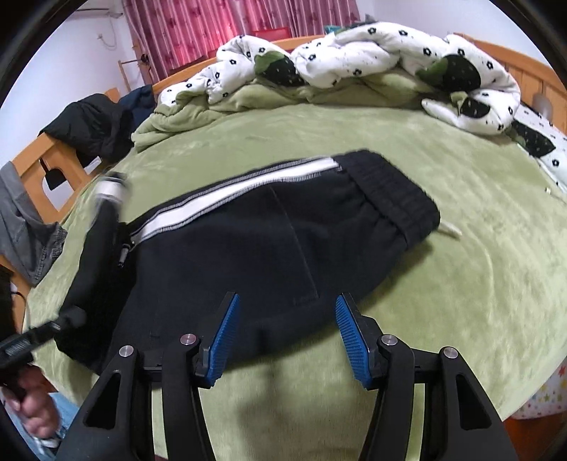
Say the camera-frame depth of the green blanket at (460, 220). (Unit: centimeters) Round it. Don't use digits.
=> twenty-one centimetres
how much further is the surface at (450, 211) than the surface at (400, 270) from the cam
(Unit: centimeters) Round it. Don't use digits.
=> three centimetres
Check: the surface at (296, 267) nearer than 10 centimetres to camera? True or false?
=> false
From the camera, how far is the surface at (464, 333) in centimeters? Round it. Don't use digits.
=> thirteen centimetres
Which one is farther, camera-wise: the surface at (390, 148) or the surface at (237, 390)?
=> the surface at (390, 148)
